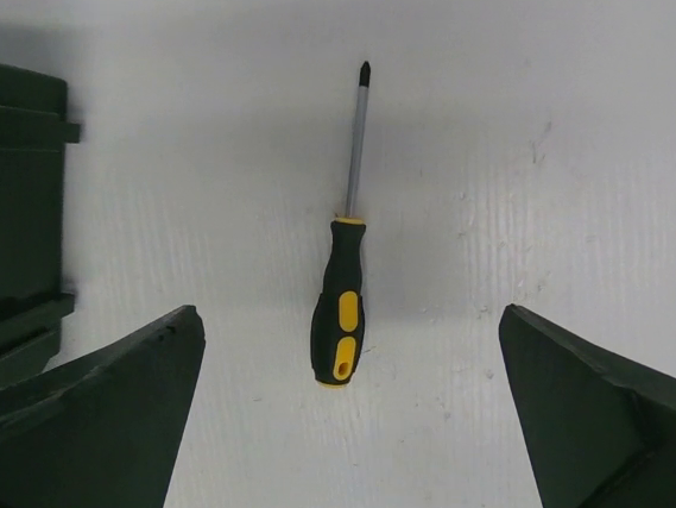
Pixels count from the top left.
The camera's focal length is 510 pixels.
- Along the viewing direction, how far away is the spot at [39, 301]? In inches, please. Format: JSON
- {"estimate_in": 10.2}
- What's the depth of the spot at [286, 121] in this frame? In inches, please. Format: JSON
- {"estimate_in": 10.0}
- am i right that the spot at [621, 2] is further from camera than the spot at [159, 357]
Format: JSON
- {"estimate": true}
